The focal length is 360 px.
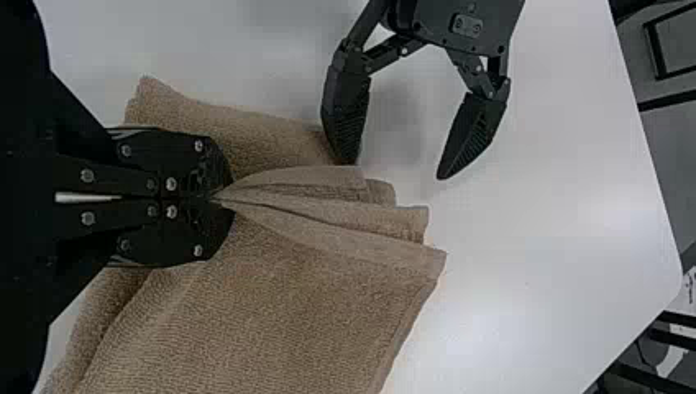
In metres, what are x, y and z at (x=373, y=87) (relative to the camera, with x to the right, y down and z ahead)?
(0.018, -0.098, 0.323)

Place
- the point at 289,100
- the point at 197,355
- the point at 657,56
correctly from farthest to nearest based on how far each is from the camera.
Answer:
the point at 657,56 > the point at 289,100 > the point at 197,355

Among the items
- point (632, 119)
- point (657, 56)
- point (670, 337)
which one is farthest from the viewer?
point (657, 56)

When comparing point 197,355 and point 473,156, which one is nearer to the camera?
point 197,355

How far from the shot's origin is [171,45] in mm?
254

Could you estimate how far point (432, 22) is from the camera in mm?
223

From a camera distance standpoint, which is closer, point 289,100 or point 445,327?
point 289,100

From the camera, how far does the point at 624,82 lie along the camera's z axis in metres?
0.494

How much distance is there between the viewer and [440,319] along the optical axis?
34.1 cm

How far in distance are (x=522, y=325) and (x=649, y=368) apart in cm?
215.0

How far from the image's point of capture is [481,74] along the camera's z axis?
0.268 m

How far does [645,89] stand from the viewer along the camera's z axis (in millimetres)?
2125

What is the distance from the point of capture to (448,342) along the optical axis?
344mm

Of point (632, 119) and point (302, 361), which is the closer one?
point (302, 361)

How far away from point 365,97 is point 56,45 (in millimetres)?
201

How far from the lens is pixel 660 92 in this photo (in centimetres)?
216.7

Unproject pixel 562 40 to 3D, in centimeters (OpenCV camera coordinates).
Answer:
(26.1, -19.4, 44.1)

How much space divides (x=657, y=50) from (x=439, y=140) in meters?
2.628

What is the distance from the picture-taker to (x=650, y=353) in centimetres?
186.8

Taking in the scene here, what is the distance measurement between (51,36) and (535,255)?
46.6cm

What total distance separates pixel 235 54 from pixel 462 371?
35.2 cm

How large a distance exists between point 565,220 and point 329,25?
34.9 cm

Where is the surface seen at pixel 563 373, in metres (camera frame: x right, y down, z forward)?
(0.244, 0.207, 0.410)
